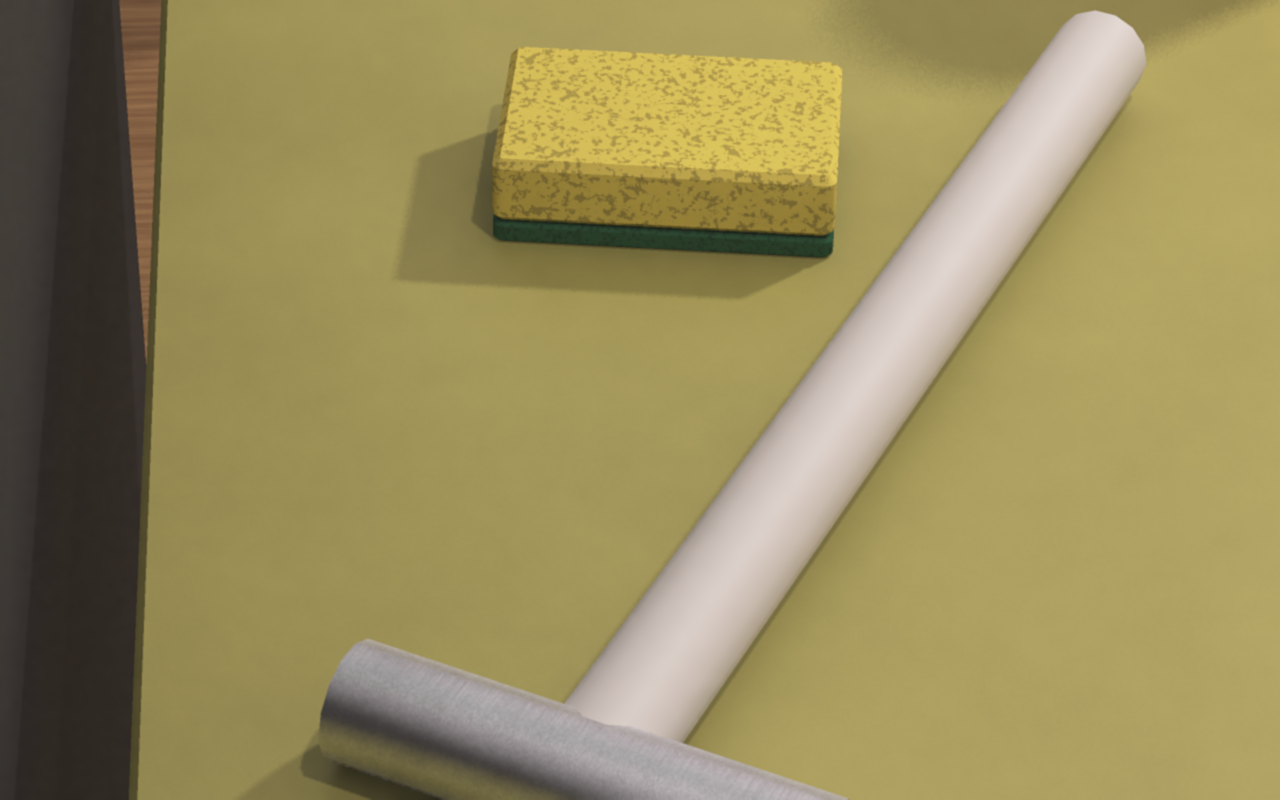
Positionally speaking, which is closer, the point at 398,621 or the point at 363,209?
the point at 398,621

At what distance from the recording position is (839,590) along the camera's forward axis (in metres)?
0.877

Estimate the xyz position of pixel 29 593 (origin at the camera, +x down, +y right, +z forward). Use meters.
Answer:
(0.045, -0.142, 0.908)

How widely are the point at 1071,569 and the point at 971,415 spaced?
0.195 feet

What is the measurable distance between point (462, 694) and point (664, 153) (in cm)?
20.8

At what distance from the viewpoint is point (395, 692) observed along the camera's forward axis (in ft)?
2.654

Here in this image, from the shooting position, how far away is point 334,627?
86.4cm

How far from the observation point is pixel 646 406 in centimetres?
92.9

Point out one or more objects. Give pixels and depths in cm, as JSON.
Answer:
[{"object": "sponge", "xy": [668, 152], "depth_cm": 97.1}]

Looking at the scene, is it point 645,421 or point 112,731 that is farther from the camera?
point 112,731

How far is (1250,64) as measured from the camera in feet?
3.456

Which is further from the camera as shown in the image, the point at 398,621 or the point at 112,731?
the point at 112,731

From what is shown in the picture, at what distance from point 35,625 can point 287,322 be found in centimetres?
9.7

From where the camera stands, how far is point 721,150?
0.972 meters

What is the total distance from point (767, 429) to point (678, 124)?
0.393ft

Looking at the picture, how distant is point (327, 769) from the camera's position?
82.7 centimetres

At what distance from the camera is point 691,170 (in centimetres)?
96.6

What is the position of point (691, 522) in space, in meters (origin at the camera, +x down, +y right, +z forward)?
(0.028, 0.012, 0.895)
